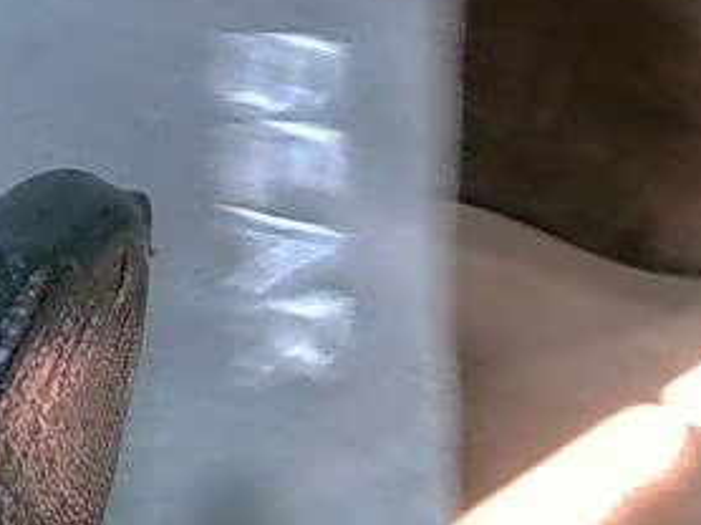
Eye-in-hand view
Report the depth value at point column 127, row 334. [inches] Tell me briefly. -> The estimated depth of point column 127, row 334 from the camera is 3.9 in.
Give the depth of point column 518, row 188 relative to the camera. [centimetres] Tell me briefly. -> The depth of point column 518, row 188 is 78.8 cm.
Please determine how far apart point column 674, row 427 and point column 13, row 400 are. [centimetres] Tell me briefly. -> Point column 674, row 427 and point column 13, row 400 are 59.5 cm apart.
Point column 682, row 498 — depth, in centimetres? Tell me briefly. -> Point column 682, row 498 is at a depth of 57.9 cm.
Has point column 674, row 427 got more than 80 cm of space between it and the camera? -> Nope.
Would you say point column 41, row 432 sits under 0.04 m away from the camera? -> Nope.
